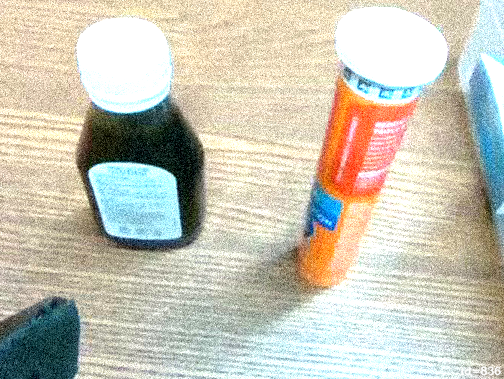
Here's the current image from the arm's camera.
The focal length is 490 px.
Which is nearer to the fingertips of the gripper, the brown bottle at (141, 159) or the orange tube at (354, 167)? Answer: The orange tube.
